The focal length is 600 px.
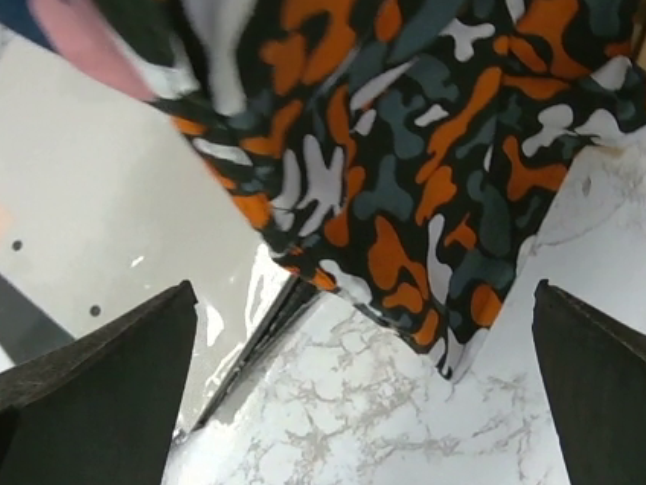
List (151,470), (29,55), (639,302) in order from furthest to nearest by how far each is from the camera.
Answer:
(29,55), (639,302), (151,470)

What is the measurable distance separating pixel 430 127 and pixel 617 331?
25.7 centimetres

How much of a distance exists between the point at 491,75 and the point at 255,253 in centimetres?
19.2

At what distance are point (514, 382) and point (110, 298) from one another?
0.288 m

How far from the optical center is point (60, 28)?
201 mm

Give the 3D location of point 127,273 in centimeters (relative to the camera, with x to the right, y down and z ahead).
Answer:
(-13.9, 2.2, 43.9)

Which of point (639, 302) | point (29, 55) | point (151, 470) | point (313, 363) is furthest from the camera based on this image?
point (29, 55)

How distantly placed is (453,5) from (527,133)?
15.9 cm

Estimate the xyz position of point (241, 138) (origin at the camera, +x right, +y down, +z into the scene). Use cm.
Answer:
(-2.3, -3.0, 17.1)

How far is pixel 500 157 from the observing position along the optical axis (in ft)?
1.306

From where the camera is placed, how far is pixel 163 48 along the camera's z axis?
0.131m

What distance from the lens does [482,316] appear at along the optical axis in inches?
15.64

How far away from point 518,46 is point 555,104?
5.0 cm

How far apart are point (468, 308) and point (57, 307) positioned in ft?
0.979

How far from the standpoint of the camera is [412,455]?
400 millimetres

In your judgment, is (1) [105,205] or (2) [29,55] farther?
(2) [29,55]

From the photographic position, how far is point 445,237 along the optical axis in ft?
1.283

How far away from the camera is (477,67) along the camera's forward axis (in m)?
0.344

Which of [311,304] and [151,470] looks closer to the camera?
[151,470]

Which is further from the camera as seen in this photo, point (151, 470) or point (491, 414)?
point (491, 414)

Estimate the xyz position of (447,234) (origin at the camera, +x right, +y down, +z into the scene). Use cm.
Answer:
(8.3, -0.6, 39.1)

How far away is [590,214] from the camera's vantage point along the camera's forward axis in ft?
1.274

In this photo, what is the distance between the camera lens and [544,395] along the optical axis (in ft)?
1.249
